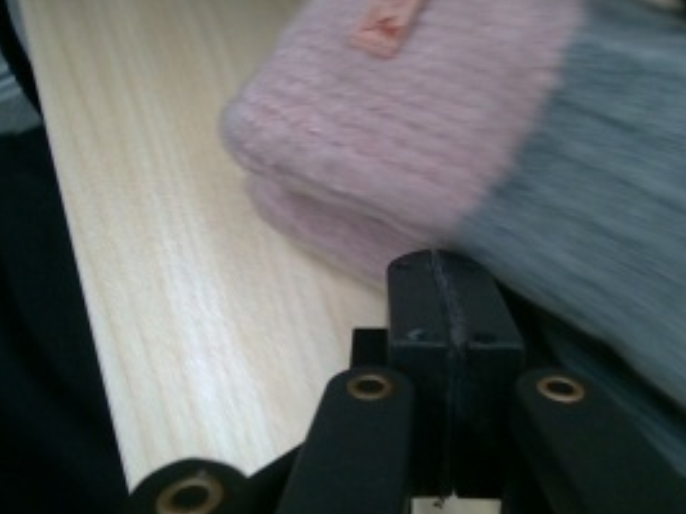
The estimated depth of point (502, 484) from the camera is 7cm.
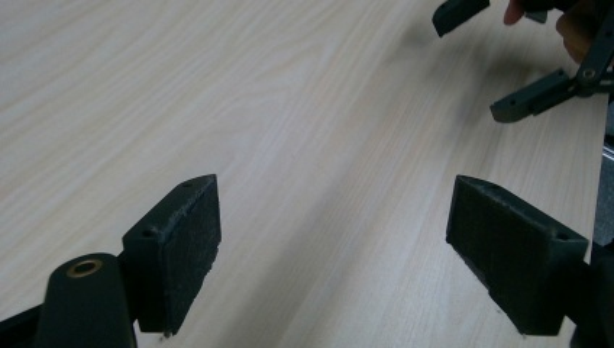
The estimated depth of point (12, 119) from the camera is 20cm.
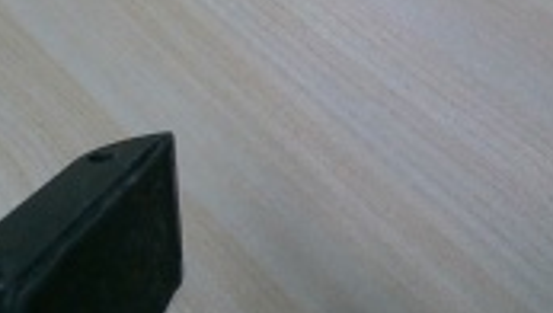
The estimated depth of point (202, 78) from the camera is 16cm.
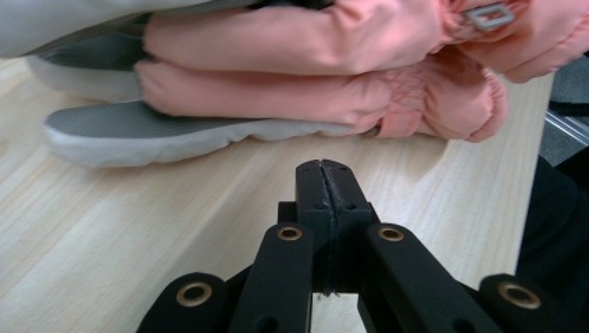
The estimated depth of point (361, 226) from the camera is 8cm.
